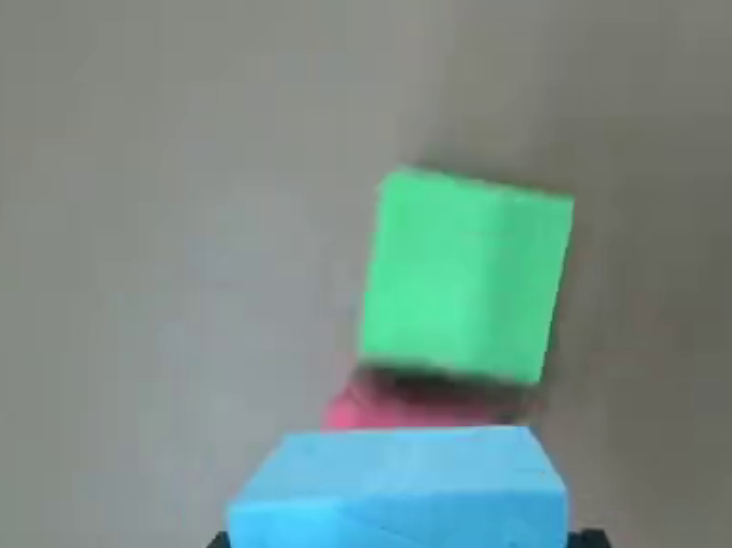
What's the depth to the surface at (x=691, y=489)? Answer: Measured from the camera, the surface at (x=691, y=489) is 28.5 cm away.
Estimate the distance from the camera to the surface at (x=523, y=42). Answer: By my estimate, the surface at (x=523, y=42) is 28.3 cm from the camera.
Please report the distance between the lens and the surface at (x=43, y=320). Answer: Relative to the camera, the surface at (x=43, y=320) sits at a depth of 30.3 cm.
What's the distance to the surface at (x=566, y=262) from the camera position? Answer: The z-distance from the camera to the surface at (x=566, y=262) is 28.6 cm.
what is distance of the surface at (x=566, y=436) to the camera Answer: The depth of the surface at (x=566, y=436) is 28.9 cm.
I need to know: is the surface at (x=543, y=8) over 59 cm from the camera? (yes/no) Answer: No
